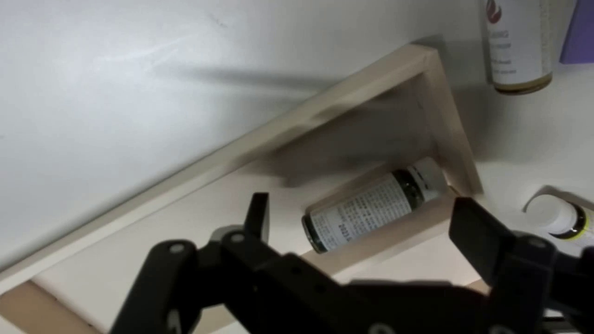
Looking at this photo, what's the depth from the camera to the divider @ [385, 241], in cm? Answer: Looks like 19.4 cm.
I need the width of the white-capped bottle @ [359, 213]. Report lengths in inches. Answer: Looks like 0.9 in.
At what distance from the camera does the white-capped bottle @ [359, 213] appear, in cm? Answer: The camera is 18.1 cm from the white-capped bottle @ [359, 213].
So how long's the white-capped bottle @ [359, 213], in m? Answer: I make the white-capped bottle @ [359, 213] about 0.080 m.
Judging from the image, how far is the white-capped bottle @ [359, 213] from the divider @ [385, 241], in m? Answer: Roughly 0.028 m in a straight line.
